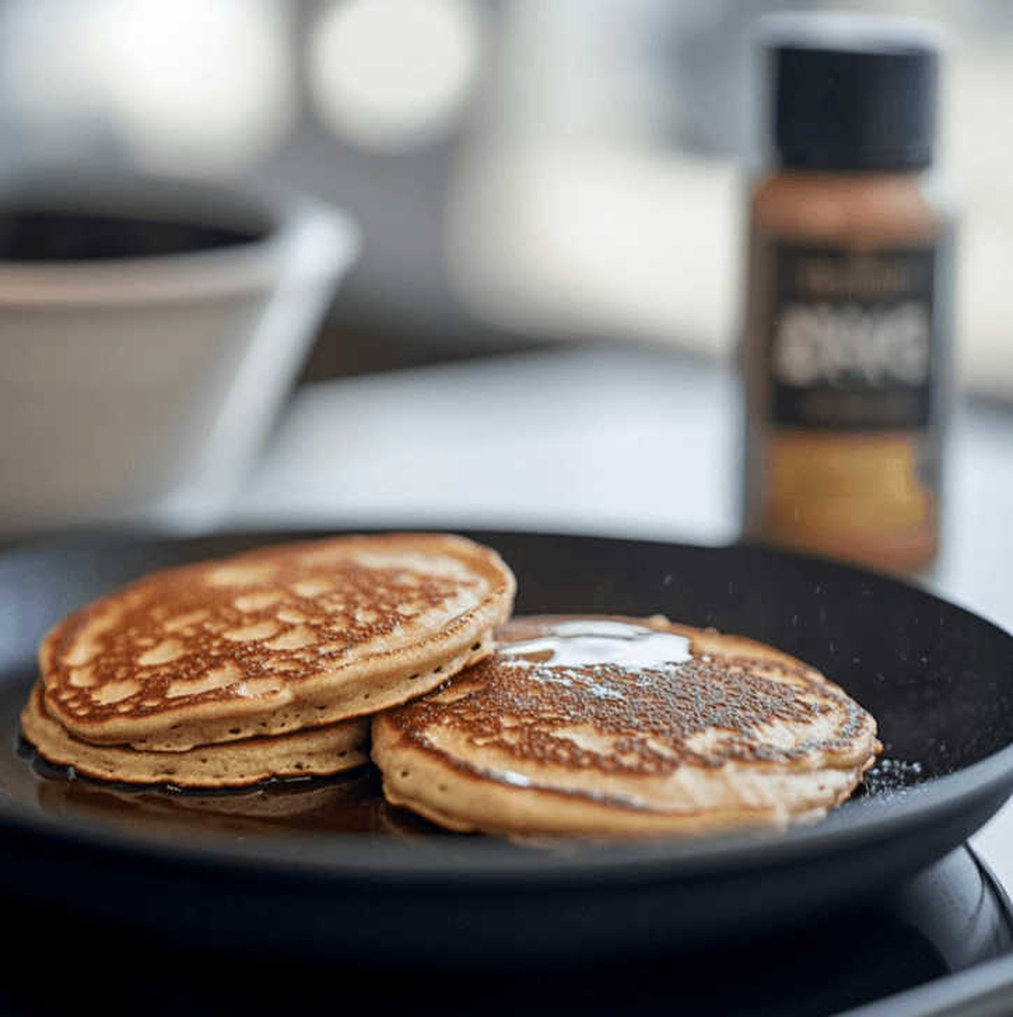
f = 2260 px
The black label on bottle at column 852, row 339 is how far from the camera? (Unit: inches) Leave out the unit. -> 22.3
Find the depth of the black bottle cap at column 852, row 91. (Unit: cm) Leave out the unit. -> 55.7
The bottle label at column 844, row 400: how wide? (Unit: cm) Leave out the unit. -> 4.8
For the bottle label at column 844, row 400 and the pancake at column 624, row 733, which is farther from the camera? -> bottle label
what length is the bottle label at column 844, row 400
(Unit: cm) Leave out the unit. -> 7.9
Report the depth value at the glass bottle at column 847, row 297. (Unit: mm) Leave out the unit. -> 566
